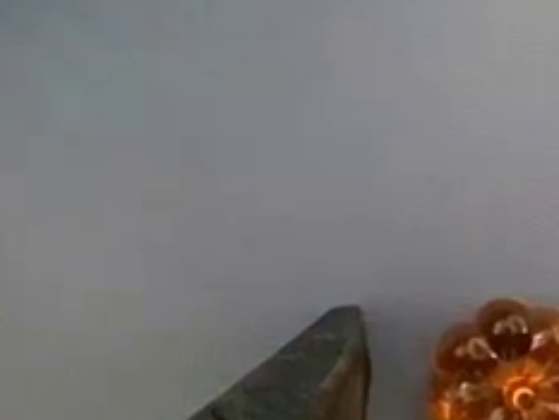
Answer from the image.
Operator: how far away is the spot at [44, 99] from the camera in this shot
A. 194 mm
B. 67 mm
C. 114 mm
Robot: C. 114 mm
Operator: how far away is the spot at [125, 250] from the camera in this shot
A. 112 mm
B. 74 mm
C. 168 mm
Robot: A. 112 mm
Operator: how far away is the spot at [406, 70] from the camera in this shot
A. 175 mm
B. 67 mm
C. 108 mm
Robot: C. 108 mm
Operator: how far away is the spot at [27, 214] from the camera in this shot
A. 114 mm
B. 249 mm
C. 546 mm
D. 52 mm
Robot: A. 114 mm
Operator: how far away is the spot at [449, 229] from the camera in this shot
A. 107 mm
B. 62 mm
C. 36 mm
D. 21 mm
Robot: A. 107 mm
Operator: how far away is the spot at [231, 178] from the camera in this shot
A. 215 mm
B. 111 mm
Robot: B. 111 mm
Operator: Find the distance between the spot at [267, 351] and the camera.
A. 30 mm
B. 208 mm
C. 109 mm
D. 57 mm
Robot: C. 109 mm
